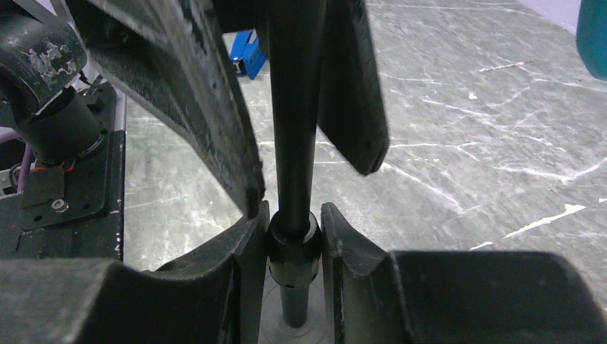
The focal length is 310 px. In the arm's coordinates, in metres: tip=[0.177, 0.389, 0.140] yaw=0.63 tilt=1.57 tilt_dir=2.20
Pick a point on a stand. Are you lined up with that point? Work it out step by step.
Stand: pixel (292, 107)
Where the gripper would land if lowered straight down: (300, 298)
Gap right in the picture ≈ 0.001 m
Gap up in the picture ≈ -0.021 m (measured in the arm's xy plane; from this camera angle, the point appears above the landing spot)
Picture right, in the arm's axes = (cos(yaw), sin(yaw)) = (cos(0.63), sin(0.63)) = (0.808, 0.589)
Picture up, in the arm's axes = (-sin(yaw), cos(yaw)) = (-0.589, 0.808)
Move = gap right × picture right + gap up × picture up = 0.001 × (0.808, 0.589) + (-0.021) × (-0.589, 0.808) = (0.013, -0.016) m
Target = tip + move = (0.177, 0.389) + (0.013, -0.016) = (0.190, 0.373) m
Distance to move = √(0.013² + (-0.016)²) = 0.021 m
Lined up (within 0.02 m)? 0.021 ≥ 0.02, so no
